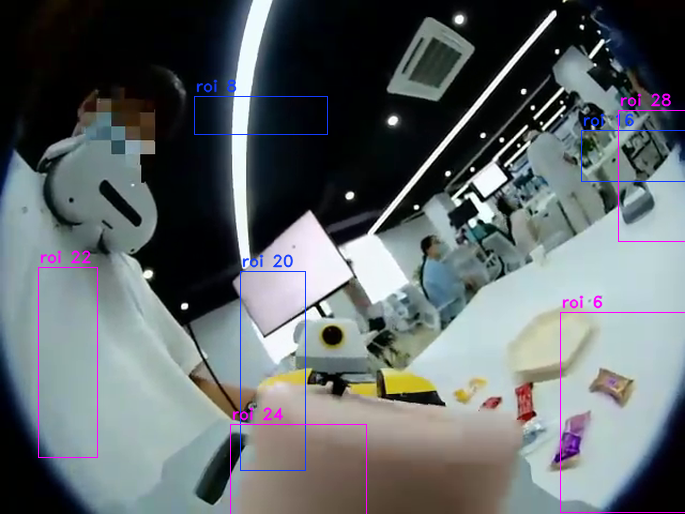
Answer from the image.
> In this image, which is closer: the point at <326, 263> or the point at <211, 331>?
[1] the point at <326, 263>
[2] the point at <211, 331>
[1] the point at <326, 263>
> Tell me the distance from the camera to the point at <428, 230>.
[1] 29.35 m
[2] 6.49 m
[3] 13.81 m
[2] 6.49 m
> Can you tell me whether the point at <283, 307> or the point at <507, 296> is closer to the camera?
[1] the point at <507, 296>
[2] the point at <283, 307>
[1] the point at <507, 296>
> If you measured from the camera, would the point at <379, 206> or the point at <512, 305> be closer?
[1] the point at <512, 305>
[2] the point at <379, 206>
[1] the point at <512, 305>
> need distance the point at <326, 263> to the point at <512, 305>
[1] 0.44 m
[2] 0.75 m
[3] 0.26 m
[2] 0.75 m
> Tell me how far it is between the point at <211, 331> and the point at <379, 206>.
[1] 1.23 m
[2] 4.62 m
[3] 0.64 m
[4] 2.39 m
[2] 4.62 m
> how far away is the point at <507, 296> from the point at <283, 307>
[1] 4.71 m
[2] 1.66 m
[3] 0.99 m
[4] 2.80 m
[3] 0.99 m
